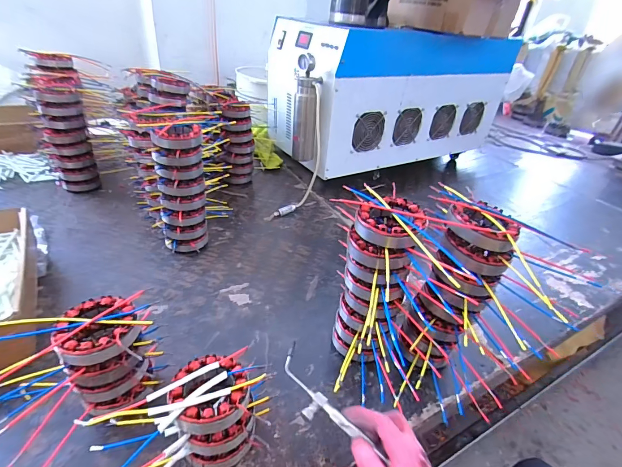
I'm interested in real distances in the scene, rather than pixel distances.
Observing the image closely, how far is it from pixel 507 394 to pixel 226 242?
1.037 metres

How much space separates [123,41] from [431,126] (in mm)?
1702

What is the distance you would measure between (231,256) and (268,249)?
81 mm

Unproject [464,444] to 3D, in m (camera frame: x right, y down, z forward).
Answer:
(0.373, 0.513, 0.839)

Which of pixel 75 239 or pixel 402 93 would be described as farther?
pixel 402 93

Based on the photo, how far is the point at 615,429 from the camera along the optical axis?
1066mm

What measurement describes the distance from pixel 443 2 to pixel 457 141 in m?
0.490

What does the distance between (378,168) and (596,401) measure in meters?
1.037

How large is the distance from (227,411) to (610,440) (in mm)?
1285

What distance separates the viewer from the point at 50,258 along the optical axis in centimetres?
67.9

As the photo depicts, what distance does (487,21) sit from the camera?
0.910 metres

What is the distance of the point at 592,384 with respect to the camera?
1.158 m

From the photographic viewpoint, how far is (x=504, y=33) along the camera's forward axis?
1019mm

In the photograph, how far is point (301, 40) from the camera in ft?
3.135

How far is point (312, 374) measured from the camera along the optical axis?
522 millimetres

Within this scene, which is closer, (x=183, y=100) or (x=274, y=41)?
(x=183, y=100)

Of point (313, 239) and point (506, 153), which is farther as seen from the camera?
point (506, 153)

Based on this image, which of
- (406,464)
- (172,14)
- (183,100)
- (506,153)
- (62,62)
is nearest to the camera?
(406,464)

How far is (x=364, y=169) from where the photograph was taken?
1.062m

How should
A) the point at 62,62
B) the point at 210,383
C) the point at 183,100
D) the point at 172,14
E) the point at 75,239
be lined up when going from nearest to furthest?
the point at 210,383 → the point at 75,239 → the point at 183,100 → the point at 62,62 → the point at 172,14

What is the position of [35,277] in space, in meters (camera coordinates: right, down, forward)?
(-0.482, 0.077, 0.606)

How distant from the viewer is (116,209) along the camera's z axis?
2.794 feet

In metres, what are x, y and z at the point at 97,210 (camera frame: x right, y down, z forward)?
(-0.521, -0.055, 0.843)
